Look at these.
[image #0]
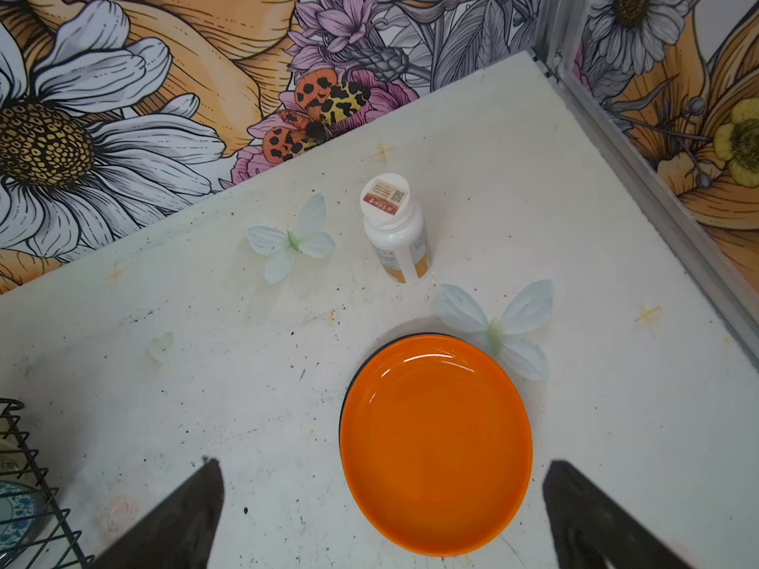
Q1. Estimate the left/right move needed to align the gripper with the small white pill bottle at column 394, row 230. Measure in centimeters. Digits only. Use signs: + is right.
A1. 1.1

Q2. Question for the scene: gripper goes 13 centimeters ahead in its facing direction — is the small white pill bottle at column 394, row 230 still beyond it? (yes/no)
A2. yes

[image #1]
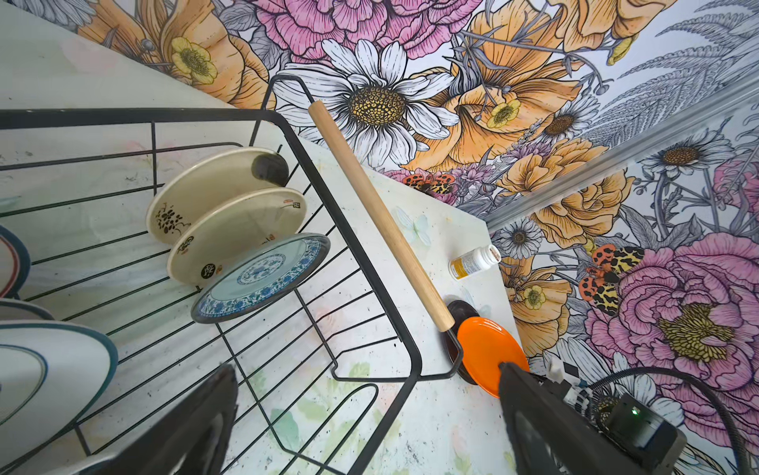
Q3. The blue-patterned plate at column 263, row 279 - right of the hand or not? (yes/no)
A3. no

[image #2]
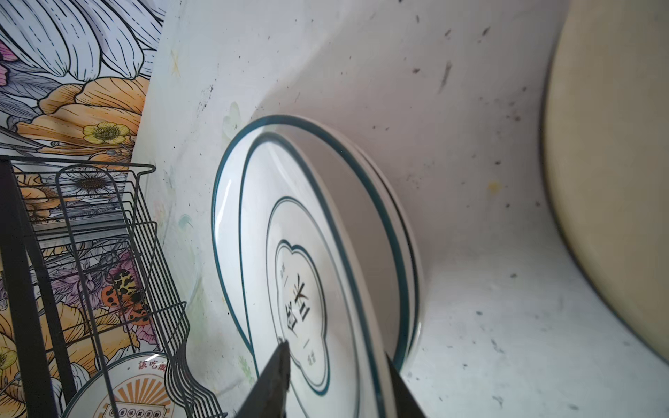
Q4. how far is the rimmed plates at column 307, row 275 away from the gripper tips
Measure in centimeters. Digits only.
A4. 3.4

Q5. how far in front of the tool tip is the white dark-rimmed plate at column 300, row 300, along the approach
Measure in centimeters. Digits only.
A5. 3.2

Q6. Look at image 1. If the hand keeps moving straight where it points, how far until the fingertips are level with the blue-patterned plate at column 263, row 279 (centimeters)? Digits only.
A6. 20.1

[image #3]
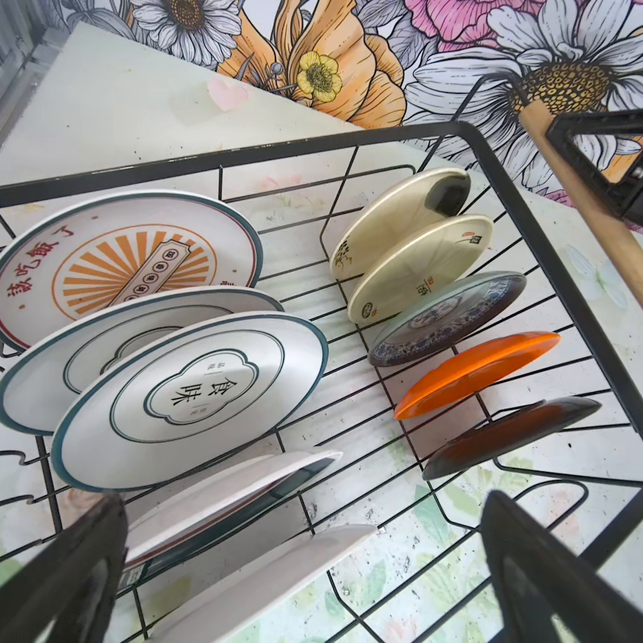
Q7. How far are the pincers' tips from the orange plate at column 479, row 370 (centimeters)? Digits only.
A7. 22.9

